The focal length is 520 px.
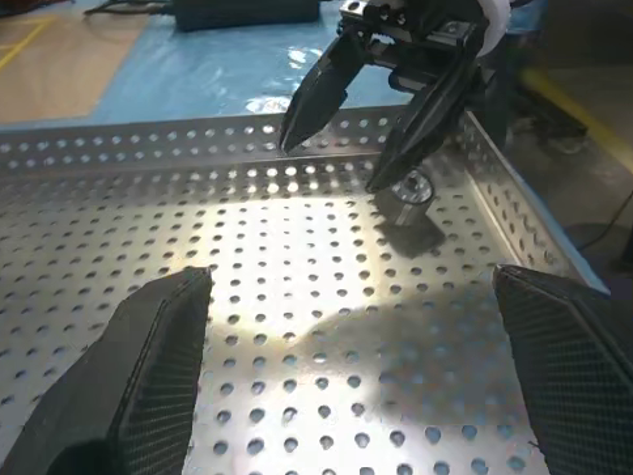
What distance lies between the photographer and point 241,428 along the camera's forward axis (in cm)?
21.5

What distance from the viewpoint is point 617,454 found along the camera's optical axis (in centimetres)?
6.8

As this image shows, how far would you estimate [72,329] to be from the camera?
0.27 metres

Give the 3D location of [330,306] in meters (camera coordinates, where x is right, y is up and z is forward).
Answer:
(0.007, -0.037, 0.273)

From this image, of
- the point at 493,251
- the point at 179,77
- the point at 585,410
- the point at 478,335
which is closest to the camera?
the point at 585,410

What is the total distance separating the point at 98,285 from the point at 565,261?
25.4cm

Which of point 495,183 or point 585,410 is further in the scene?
point 495,183

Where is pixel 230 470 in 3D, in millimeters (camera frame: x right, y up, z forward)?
(-34, -93, 201)

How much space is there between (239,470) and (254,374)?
4.7cm

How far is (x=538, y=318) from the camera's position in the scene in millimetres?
90

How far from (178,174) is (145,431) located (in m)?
0.34

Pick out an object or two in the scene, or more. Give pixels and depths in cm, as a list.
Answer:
- roller [411,191]: 32.5 cm

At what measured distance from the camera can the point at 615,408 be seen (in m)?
0.07

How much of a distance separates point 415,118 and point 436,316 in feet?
0.33

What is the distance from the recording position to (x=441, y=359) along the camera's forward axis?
9.45 inches

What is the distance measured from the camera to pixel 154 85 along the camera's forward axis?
0.55 metres

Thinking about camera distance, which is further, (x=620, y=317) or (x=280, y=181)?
(x=280, y=181)

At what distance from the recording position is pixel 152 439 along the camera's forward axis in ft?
0.23
